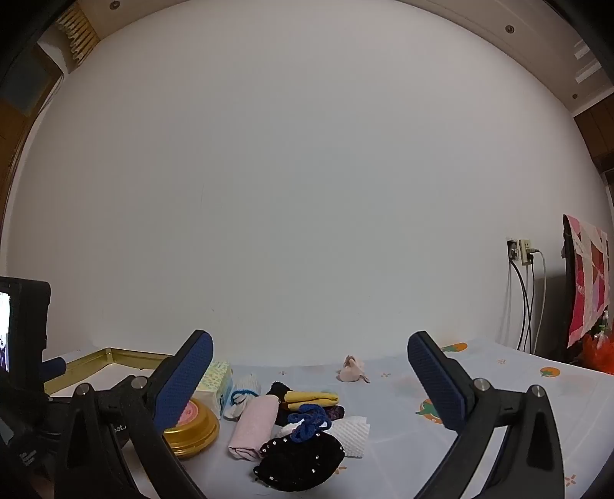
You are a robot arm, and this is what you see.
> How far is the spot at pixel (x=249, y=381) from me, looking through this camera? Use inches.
13.4 in
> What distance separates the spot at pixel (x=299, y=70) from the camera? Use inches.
17.9 in
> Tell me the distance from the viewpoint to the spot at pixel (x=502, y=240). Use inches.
21.8 in
